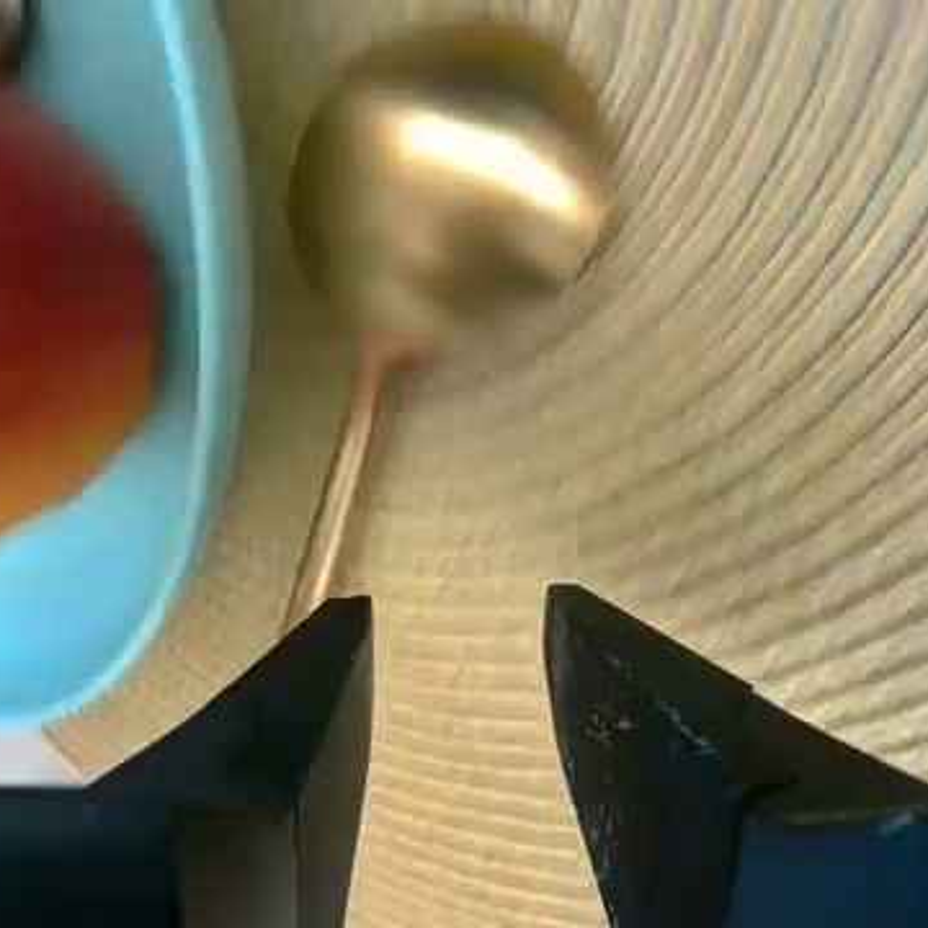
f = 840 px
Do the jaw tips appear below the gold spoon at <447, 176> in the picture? yes
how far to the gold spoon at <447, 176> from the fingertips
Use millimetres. 57mm
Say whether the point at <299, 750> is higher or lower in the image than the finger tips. lower
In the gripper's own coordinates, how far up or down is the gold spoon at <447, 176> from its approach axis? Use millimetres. up: 55mm
